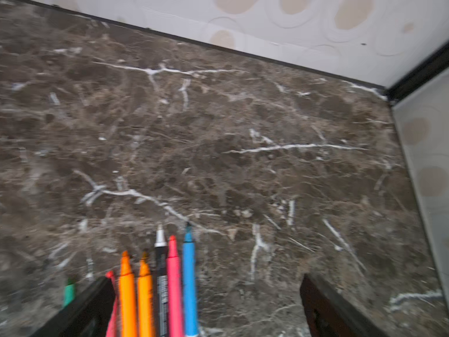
### Moving forward 20 cm along where it's aimed, does the hand stay short of the pink pen at (173, 262)?
A. No
B. Yes
A

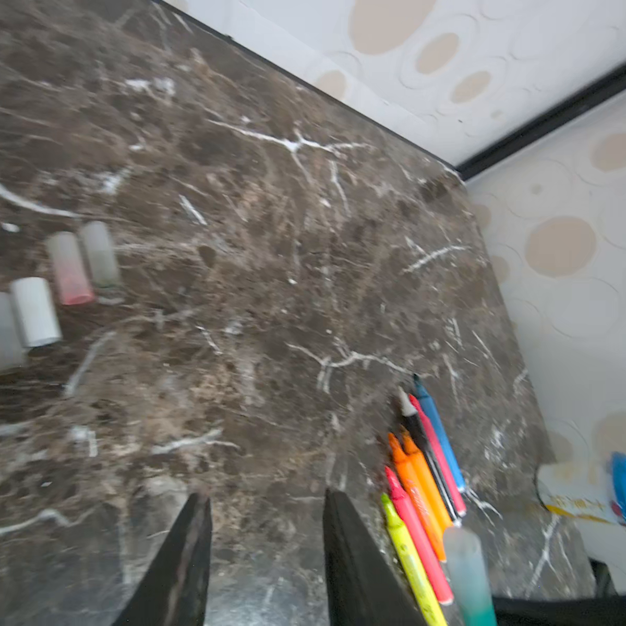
### Moving forward 20 cm along where it's aimed, does the hand stay short of the frosted translucent plastic pen cap at (29, 290)?
A. No
B. Yes
A

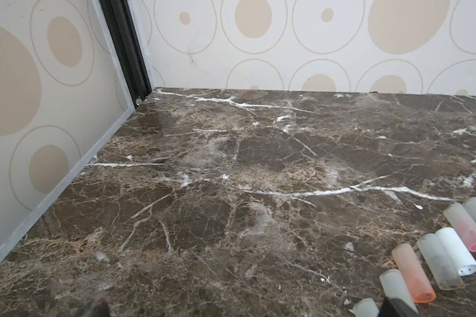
### Moving forward 16 cm along where it's aimed, does the hand stay short of the frosted translucent plastic pen cap at (447, 276)?
A. Yes
B. No
B

